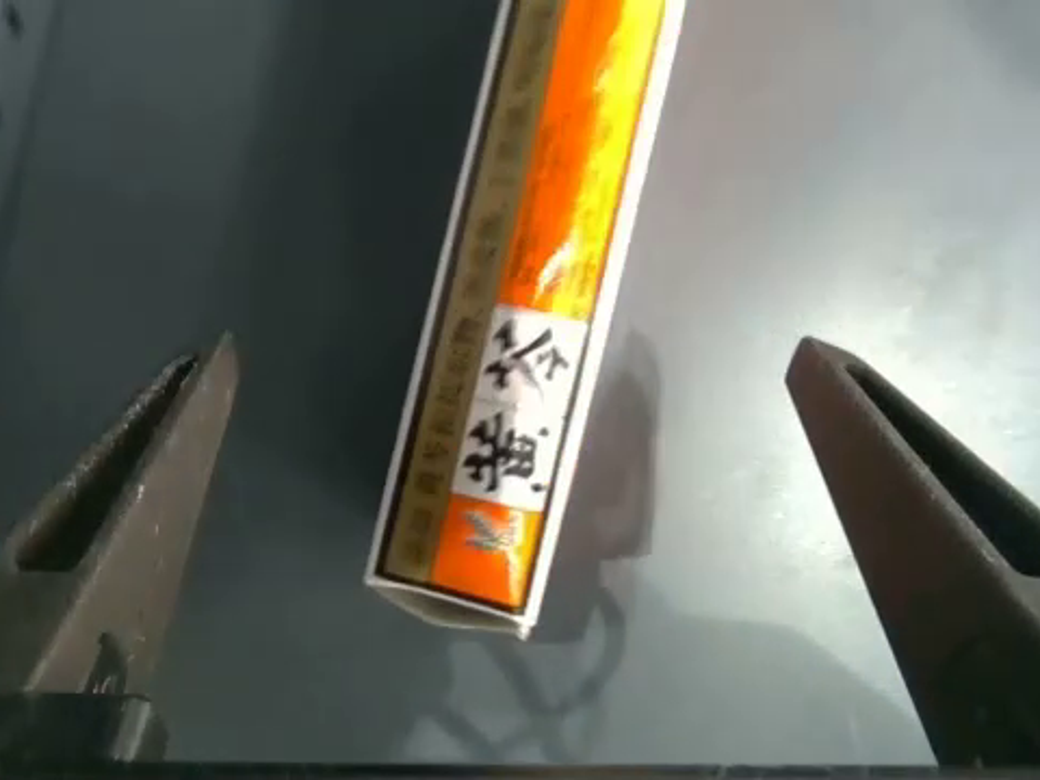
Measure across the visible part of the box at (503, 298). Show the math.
Real span ≈ 3.5 cm
Opposite edges: (435, 282), (610, 324)
Span in the image = √((610 − 435)² + (324 − 282)²) = 180 px
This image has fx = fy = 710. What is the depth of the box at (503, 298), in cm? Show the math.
Depth = focal length × real span ÷ span in the image = 710 × 3.5 ÷ 180 = 13.8 cm
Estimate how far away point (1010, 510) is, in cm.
8.5
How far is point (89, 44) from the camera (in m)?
0.190
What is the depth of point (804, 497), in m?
0.173
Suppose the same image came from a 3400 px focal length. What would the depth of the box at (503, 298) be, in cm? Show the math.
Depth = focal length × real span ÷ span in the image = 3400 × 3.5 ÷ 180 = 66.1 cm
